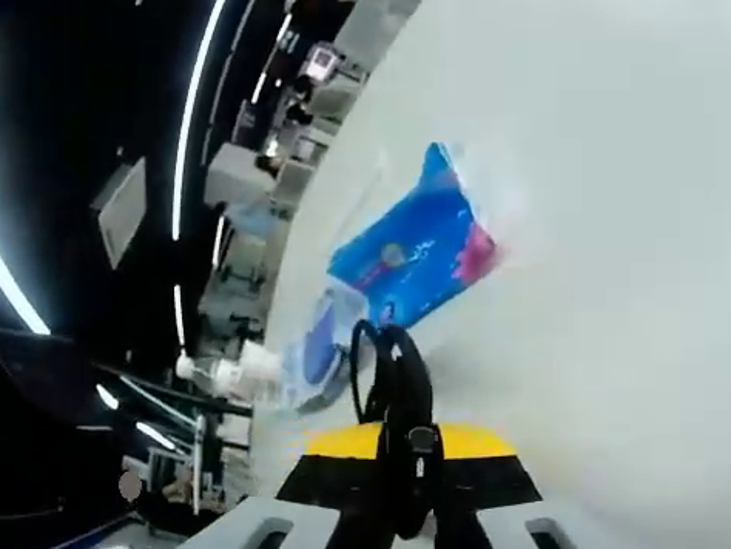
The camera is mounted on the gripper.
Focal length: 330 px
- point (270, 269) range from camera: 188.7 in
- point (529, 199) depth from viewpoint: 6.0 in
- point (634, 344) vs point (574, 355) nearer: point (634, 344)
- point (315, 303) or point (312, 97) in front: point (315, 303)
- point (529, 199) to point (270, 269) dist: 192.2 in
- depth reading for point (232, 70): 176.1 in
